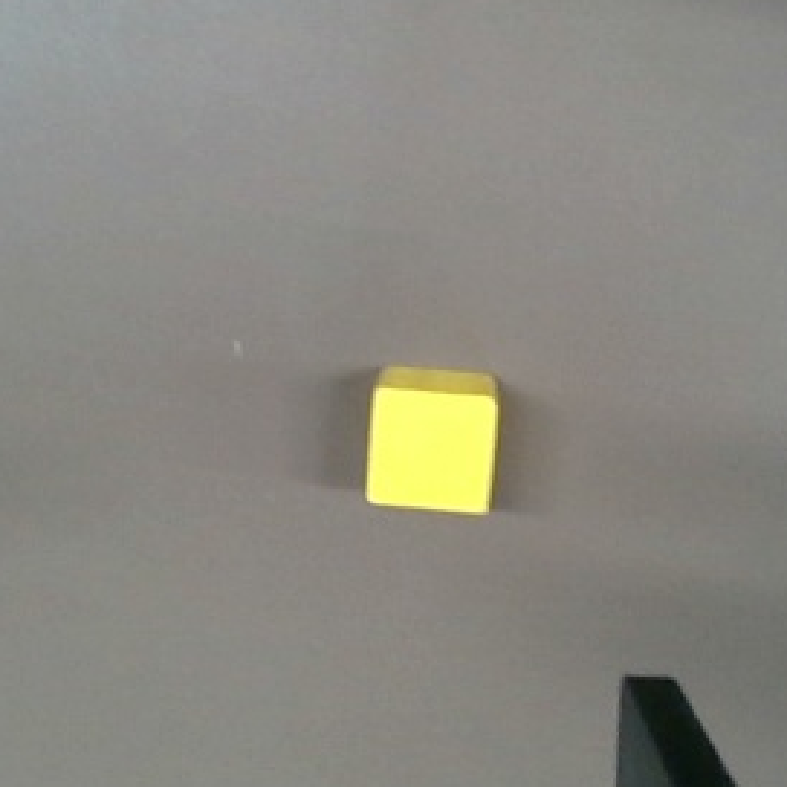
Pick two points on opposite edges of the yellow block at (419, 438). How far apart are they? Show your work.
True span ≈ 5.0 cm
Opposite edges: (372, 434), (496, 445)
Apparent span = √((496 - 372)² + (445 - 434)²) = 124 px
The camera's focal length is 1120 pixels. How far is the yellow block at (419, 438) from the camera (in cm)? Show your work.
Depth = focal length × true span / apparent span = 1120 × 5.0 / 124 = 45.2 cm
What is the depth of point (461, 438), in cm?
44.9
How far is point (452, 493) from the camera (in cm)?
45.2
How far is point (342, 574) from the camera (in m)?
0.52
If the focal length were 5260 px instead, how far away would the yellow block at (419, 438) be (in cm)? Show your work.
Depth = focal length × true span / apparent span = 5260 × 5.0 / 124 = 212.1 cm
